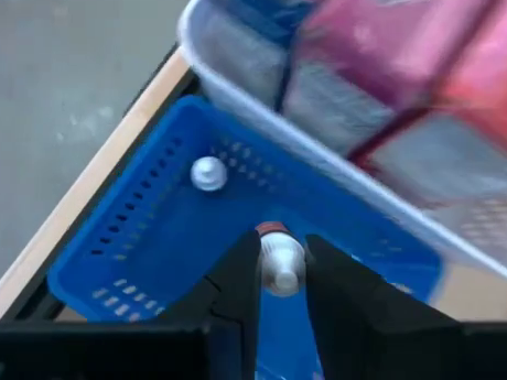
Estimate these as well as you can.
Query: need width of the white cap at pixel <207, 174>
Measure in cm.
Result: That'd be about 1.9 centimeters.
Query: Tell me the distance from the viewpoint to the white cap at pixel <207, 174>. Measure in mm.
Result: The camera is 182 millimeters from the white cap at pixel <207, 174>.
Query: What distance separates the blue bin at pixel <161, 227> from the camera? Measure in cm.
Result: The depth is 21.1 centimeters.
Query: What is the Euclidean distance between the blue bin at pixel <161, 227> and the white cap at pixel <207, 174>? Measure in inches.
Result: Straight line: 2.1 inches.
